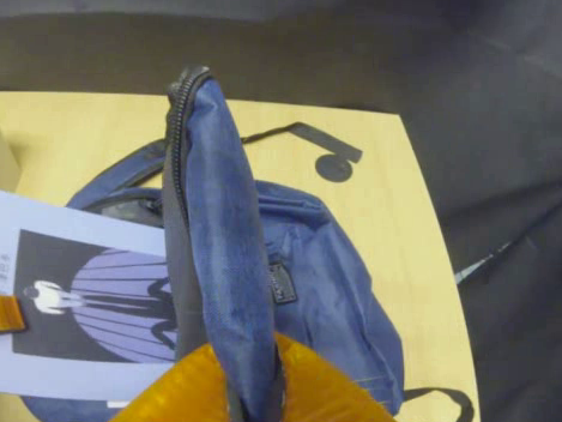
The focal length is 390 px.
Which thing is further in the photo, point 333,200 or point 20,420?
point 333,200

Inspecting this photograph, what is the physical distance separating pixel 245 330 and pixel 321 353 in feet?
0.832

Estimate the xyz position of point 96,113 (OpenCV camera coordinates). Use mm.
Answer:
(-299, -181, 577)

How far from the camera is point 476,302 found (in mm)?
938

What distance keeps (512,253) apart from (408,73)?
22.77 inches

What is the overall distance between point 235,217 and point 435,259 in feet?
1.421

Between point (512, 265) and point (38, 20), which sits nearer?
point (38, 20)

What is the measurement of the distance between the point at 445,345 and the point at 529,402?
606 millimetres

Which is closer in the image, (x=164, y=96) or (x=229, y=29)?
(x=229, y=29)

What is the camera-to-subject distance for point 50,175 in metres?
0.490

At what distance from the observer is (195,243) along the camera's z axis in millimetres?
122

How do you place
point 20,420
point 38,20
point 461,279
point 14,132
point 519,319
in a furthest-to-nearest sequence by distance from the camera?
point 461,279 > point 519,319 > point 14,132 > point 38,20 > point 20,420

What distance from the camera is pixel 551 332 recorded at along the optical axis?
0.696m

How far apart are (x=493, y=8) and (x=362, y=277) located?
1.487 ft

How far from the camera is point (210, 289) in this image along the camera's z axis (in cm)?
11.7

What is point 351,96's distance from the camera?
0.625 metres

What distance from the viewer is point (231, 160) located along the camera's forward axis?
0.131 metres

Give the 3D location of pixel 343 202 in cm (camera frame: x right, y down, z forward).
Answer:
(8.5, -1.4, 53.1)

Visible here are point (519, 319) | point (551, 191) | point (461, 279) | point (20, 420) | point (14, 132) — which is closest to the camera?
point (20, 420)

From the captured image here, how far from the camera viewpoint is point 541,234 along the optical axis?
762 mm

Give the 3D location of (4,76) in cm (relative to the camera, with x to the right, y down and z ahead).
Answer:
(-49.7, -27.6, 54.7)

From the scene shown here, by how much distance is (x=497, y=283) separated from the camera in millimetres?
874

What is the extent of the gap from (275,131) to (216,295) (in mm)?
508
